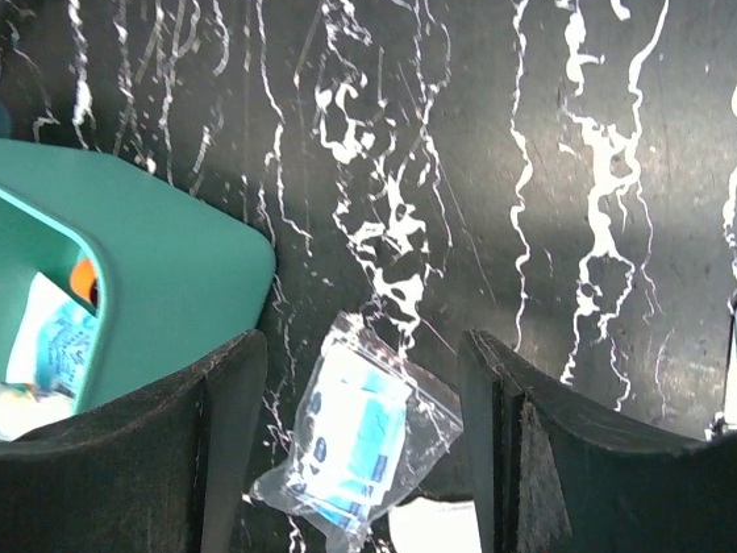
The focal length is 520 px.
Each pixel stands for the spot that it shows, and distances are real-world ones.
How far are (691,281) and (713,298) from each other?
0.46 inches

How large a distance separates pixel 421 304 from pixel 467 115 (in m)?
0.097

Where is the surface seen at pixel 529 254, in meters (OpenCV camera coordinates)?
(0.078, -0.010, 0.247)

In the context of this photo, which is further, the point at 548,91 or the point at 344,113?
the point at 344,113

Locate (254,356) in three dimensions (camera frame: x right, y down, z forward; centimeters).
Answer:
(-2.9, 2.0, 13.3)

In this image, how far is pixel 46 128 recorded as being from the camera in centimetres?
35.6

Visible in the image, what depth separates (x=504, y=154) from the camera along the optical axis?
246 millimetres

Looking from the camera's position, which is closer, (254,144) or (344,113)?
(344,113)

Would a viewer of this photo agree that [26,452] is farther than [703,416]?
No

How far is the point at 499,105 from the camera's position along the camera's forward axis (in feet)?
0.801

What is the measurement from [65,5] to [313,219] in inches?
8.75

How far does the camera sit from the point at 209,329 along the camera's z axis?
0.254 meters

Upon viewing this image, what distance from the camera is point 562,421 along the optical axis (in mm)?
77

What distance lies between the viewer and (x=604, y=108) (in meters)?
0.227

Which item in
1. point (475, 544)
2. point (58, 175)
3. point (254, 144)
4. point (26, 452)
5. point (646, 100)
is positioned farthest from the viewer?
point (254, 144)

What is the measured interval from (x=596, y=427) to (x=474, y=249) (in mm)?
187

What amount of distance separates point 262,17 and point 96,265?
176mm

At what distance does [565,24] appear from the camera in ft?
0.752

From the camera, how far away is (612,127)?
0.744 feet

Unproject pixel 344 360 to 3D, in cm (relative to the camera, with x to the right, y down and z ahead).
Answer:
(-1.3, 4.6, 28.7)

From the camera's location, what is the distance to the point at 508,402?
9.1cm

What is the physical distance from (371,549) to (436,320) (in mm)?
144

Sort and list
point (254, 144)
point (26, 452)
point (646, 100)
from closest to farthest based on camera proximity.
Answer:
1. point (26, 452)
2. point (646, 100)
3. point (254, 144)
